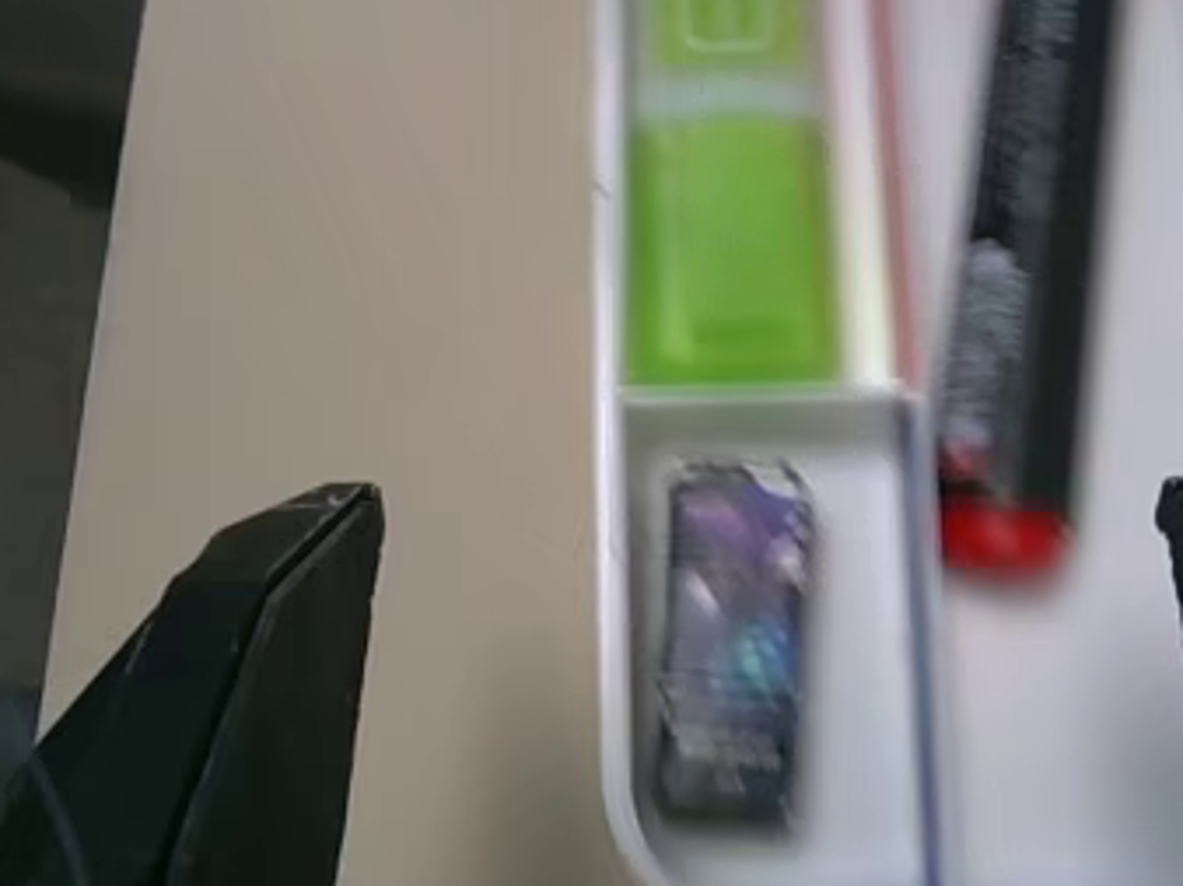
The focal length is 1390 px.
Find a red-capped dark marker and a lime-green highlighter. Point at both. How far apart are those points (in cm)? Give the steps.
Red-capped dark marker: pixel (1009, 421), depth ≈ 16.6 cm
Lime-green highlighter: pixel (729, 208), depth ≈ 17.6 cm
Gap in the image plane ≈ 4.3 cm
Depth gap = 17.6 − 16.6 = 1.0 cm
Straight-line distance = √(gap in the image plane² + depth gap²) = √(4.3² + 1.0²) = 4.4 cm
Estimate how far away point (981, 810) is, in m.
0.168
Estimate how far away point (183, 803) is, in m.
0.081
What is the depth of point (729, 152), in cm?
17.7
